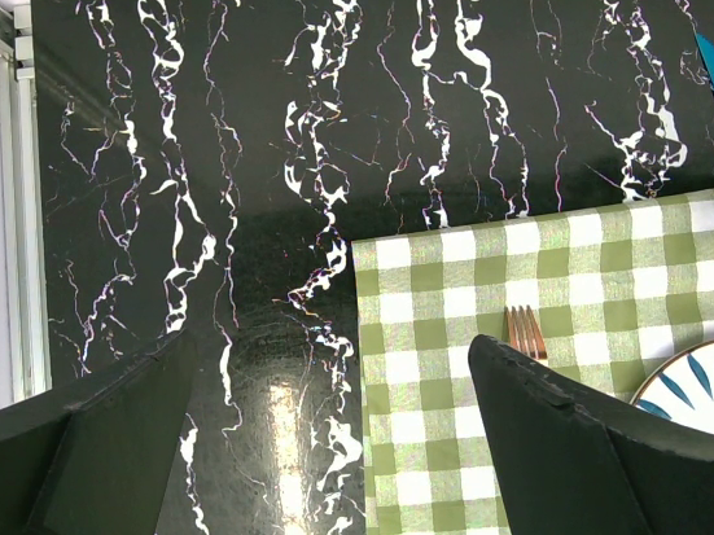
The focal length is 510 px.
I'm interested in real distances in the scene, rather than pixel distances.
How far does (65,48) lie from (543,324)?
468mm

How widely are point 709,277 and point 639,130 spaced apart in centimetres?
13.1

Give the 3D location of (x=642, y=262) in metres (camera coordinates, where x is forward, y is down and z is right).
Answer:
(0.404, -0.004, 0.225)

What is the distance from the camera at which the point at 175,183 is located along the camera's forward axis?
0.421m

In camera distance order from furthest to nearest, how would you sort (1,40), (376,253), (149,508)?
1. (1,40)
2. (376,253)
3. (149,508)

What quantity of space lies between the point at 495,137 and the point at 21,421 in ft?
1.335

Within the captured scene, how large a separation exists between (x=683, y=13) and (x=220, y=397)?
498mm

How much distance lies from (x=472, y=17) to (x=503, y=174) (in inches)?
5.42

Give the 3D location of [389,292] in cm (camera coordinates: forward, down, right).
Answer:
(40.0, 2.0, 2.5)

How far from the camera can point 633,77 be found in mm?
429

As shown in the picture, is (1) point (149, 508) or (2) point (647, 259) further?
(2) point (647, 259)

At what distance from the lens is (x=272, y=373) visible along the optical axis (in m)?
0.404

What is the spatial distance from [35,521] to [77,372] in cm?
38.7

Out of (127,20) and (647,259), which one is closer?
(647,259)

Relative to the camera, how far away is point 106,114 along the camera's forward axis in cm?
42.7

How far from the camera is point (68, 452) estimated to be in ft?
0.253

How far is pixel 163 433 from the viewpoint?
0.397 ft

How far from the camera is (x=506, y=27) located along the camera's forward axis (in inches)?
17.08

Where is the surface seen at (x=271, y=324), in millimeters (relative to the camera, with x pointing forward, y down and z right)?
(408, 47, -70)

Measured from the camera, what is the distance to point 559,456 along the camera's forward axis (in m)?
0.095

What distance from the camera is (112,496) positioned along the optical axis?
9.2cm

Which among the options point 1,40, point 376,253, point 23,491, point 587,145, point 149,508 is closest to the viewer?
point 23,491
